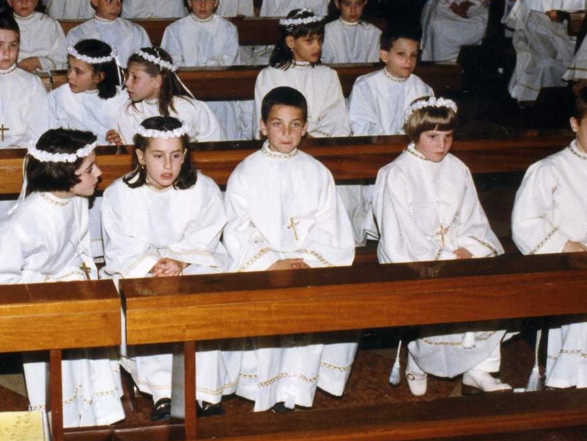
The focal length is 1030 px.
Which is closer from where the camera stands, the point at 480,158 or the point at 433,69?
the point at 480,158

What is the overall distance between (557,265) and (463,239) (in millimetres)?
1062

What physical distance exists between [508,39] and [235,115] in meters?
3.31

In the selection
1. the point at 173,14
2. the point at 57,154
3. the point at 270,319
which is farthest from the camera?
the point at 173,14

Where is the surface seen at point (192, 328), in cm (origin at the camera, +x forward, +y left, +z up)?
(313, 31, -33)

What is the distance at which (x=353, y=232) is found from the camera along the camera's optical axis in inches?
231

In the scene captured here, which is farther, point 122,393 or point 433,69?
point 433,69

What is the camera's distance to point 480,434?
3359 millimetres

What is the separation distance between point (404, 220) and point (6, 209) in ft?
7.55

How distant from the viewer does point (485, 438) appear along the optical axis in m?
3.34

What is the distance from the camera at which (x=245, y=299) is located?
3139mm

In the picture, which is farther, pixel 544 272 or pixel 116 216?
pixel 116 216

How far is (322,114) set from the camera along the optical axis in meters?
5.99

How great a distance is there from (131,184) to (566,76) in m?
4.62

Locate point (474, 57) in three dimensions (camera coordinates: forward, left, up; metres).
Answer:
(9.37, -1.63, 1.48)

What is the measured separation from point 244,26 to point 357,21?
3.26ft

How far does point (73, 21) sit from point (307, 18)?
2169 mm

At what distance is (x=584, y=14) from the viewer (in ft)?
26.3

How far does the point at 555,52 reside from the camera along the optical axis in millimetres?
8303

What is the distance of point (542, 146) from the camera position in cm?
512

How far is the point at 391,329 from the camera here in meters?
5.08

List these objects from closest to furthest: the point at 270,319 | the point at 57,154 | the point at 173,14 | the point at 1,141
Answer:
the point at 270,319 < the point at 57,154 < the point at 1,141 < the point at 173,14

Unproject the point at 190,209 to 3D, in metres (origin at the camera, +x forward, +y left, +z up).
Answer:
(4.22, 0.42, 0.05)
